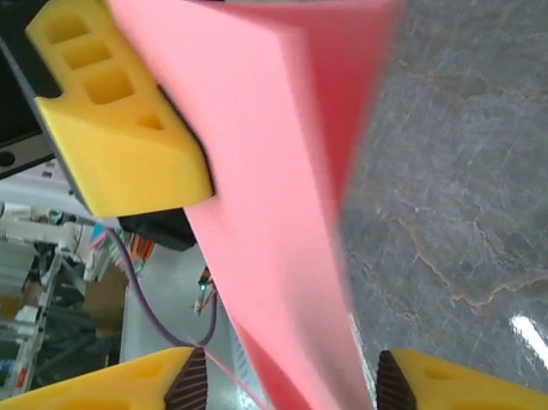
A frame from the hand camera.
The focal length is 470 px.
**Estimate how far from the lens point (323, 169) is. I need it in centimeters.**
6.7

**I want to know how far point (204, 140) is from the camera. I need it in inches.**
3.9

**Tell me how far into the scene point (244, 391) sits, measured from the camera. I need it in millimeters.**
450

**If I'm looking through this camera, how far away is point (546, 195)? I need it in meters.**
0.226

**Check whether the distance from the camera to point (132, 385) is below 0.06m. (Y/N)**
N.

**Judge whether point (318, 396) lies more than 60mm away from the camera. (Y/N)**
Y.

